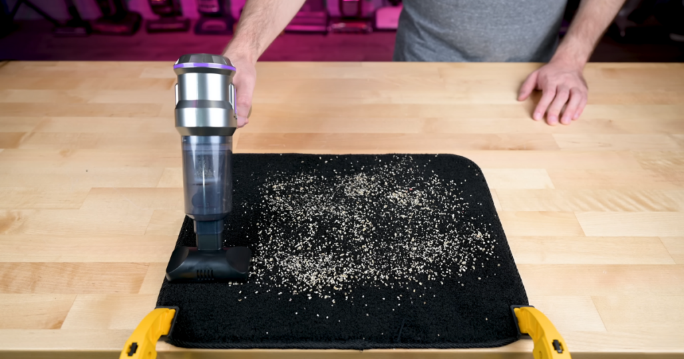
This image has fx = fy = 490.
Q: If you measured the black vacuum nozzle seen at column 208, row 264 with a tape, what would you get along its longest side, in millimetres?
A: 107
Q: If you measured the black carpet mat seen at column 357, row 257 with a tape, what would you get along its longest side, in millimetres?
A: 472
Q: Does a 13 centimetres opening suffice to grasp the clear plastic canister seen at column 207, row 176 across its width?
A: Yes.
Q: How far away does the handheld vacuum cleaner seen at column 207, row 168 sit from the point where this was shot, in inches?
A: 24
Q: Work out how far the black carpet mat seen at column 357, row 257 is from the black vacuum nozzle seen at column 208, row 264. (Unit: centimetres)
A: 20
